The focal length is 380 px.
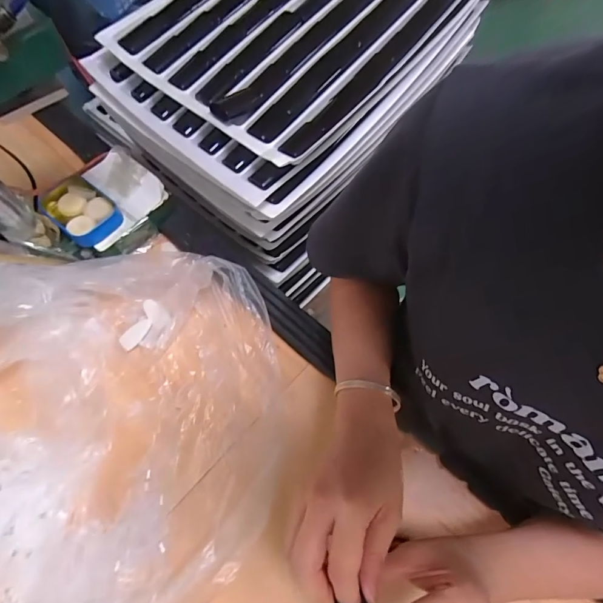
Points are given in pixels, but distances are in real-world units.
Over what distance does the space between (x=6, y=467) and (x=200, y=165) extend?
0.401 metres

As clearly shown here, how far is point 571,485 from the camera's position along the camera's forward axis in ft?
0.890

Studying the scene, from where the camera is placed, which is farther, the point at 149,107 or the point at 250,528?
the point at 149,107

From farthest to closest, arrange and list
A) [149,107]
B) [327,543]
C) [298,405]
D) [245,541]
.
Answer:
[149,107] > [298,405] > [245,541] > [327,543]

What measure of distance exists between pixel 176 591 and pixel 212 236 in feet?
1.362

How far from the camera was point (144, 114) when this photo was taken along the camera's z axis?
1.617ft

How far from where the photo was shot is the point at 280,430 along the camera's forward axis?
439 mm

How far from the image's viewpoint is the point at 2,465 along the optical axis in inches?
16.52

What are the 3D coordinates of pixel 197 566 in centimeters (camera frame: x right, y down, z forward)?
(-9.8, 25.1, 36.3)

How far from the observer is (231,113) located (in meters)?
0.447

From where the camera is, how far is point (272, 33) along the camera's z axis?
51.1cm

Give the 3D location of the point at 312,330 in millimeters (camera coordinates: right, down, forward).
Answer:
(14, 35, 470)

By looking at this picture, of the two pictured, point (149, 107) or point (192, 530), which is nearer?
point (192, 530)

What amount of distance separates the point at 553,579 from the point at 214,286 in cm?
42.9

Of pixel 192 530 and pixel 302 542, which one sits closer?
pixel 302 542

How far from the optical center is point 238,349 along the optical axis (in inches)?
18.38

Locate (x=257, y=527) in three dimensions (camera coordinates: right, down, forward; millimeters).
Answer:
(-45, 231, 393)

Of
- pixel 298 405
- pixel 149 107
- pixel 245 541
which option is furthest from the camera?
pixel 149 107

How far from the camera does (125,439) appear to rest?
0.435 m

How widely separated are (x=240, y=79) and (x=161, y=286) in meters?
0.276

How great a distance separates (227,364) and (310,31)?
0.449 meters

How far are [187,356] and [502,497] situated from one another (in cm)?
38.3

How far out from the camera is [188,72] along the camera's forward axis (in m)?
0.481
